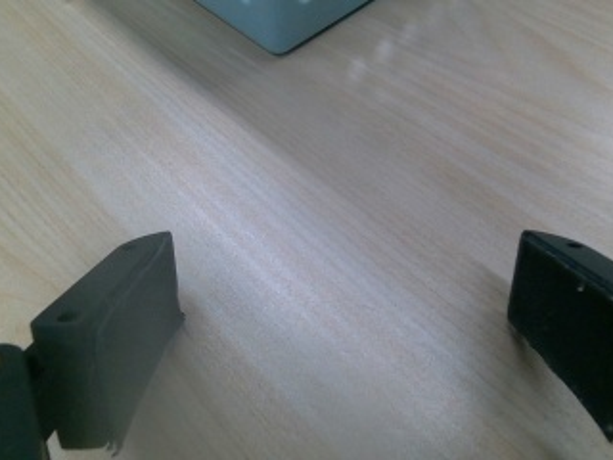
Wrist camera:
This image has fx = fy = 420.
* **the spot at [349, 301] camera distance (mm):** 105
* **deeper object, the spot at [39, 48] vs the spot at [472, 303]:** spot at [39, 48]
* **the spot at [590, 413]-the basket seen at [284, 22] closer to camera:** spot at [590, 413]
